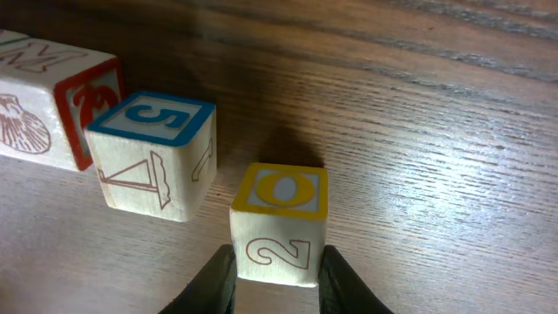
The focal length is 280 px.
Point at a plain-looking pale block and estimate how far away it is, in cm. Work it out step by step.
Position in the image: (280, 204)
Opposite edges: (271, 282), (283, 166)
Size in pixels = sqrt((283 - 271)^2 + (282 - 166)^2) = 117 px
True size: about 3.9 cm
Distance = focal length * true size / size in pixels = 280 * 3.9 / 117 = 9.3 cm
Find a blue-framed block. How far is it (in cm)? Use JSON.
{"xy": [183, 139], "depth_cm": 8.0}
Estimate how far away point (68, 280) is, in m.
0.195
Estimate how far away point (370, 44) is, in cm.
8.2
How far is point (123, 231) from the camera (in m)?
0.152
